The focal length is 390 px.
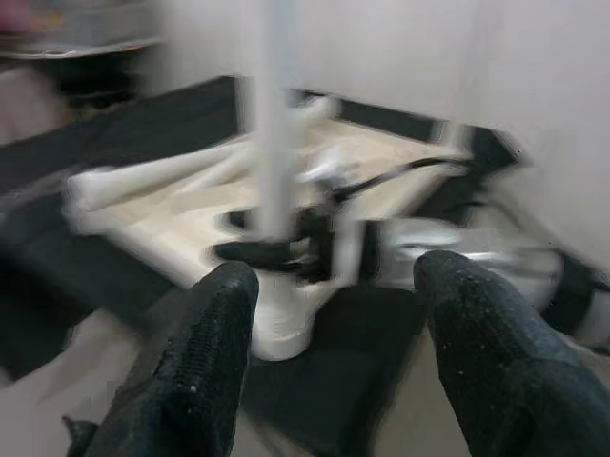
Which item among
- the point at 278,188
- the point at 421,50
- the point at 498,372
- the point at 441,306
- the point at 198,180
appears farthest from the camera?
the point at 421,50

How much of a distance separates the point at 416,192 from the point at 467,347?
54.1 cm

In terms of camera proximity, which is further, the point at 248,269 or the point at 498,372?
the point at 248,269

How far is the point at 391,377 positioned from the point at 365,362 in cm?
3.2

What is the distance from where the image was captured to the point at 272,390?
0.37 meters

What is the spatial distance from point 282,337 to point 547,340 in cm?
33.8

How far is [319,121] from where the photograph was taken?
79.9 cm

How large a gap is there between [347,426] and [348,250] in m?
0.17

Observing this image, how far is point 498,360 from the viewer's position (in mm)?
65

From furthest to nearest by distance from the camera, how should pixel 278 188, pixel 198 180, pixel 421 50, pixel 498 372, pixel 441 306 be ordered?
1. pixel 421 50
2. pixel 198 180
3. pixel 278 188
4. pixel 441 306
5. pixel 498 372

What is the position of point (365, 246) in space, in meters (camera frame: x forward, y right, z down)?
(0.296, 0.042, 0.012)

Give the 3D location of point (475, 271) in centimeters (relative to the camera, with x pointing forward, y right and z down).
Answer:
(8.1, 3.5, 0.9)

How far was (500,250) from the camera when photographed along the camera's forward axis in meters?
0.28

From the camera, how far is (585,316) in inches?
11.47

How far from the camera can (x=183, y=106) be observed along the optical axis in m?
0.90

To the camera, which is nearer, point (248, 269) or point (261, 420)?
point (248, 269)

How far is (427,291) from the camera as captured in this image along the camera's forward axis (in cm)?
9.3

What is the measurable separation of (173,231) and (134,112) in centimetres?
50.9

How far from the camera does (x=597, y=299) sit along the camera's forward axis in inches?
11.45

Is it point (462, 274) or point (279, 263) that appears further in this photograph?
point (279, 263)

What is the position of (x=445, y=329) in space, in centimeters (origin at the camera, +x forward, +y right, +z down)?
(8.3, 2.9, 2.2)

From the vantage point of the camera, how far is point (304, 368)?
37.8 cm
